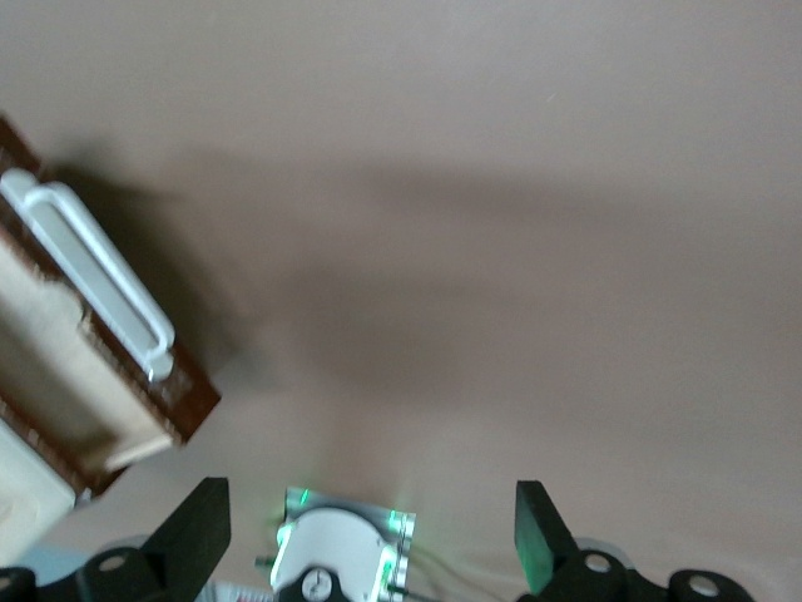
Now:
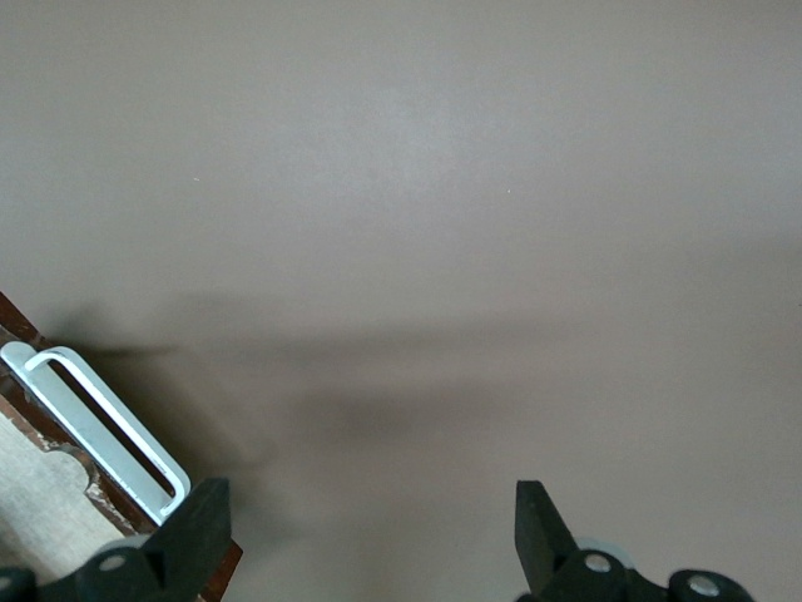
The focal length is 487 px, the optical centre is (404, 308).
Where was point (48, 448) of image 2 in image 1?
[44, 281]
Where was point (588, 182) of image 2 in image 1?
[643, 101]
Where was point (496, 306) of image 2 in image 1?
[506, 220]
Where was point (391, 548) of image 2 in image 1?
[362, 416]
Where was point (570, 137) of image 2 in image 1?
[639, 41]
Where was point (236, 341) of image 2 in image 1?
[240, 202]
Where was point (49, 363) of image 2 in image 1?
[47, 200]
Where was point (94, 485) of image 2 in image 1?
[87, 319]
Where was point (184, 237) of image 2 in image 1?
[195, 83]
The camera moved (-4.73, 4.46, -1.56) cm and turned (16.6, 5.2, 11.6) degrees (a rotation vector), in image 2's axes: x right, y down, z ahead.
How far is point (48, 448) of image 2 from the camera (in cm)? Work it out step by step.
In image 1: (44, 281)
Lens distortion: small
With the camera's turn undone = (44, 281) rotated by (-16.6, -5.2, -11.6) degrees = (-33, 516)
Disparity in x = -33 - 48 = -81 px
Pixels from centre = -33 - 404 = -437 px
Depth = (focal length × move right - pixels from centre × move ahead) / disparity = (487 × (-4.73) - (-437) × (-1.56)) / (-81) = (-2303.51 - 681.72) / (-81) = -2985.23 / (-81) = 36.9 cm
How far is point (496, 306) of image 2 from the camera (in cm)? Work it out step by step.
In image 1: (506, 220)
Lens distortion: small
With the camera's turn undone = (506, 220) rotated by (-16.6, -5.2, -11.6) degrees = (454, 348)
Disparity in x = 454 - 496 = -42 px
Pixels from centre = 454 - 404 = 50 px
Depth = (focal length × move right - pixels from centre × move ahead) / disparity = (487 × (-4.73) - 50 × (-1.56)) / (-42) = (-2303.51 - (-78)) / (-42) = -2225.51 / (-42) = 53.0 cm
